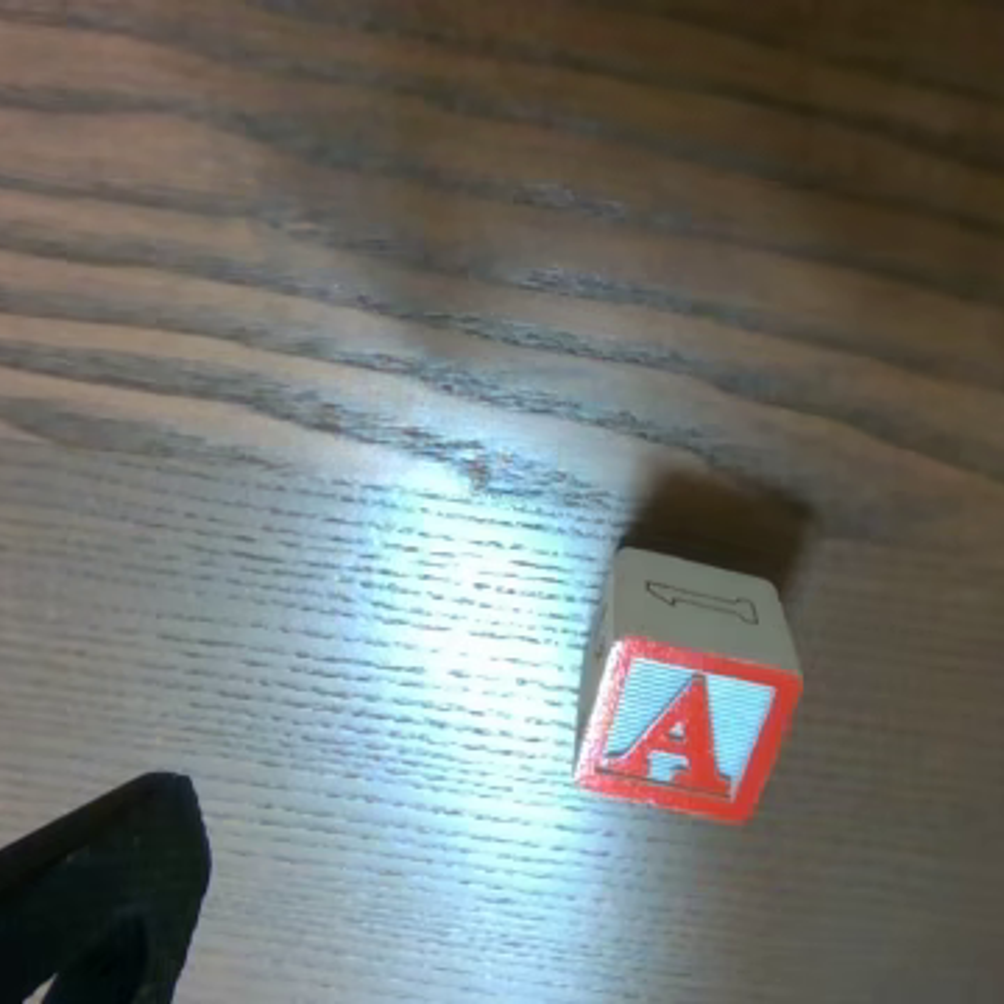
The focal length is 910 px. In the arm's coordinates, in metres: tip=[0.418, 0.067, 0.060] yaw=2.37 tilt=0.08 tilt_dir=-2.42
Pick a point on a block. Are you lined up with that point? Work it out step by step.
Block: pixel (693, 665)
Going straight down, the gripper lands at: (600, 608)
Offset right in the picture ≈ 0.014 m
Offset up in the picture ≈ -0.006 m
Picture right, in the arm's axes = (cos(yaw), sin(yaw)) = (cos(2.37), sin(2.37)) = (-0.717, 0.697)
Picture up, in the arm's axes = (-sin(yaw), cos(yaw)) = (-0.697, -0.717)
Move = offset right × picture right + offset up × picture up = 0.014 × (-0.717, 0.697) + (-0.006) × (-0.697, -0.717) = (-0.006, 0.014) m
Target = tip + move = (0.418, 0.067) + (-0.006, 0.014) = (0.412, 0.081) m
Length of the move = √((-0.006)² + 0.014²) = 0.015 m
Lined up (within 0.02 m)? 0.015 < 0.02, so yes
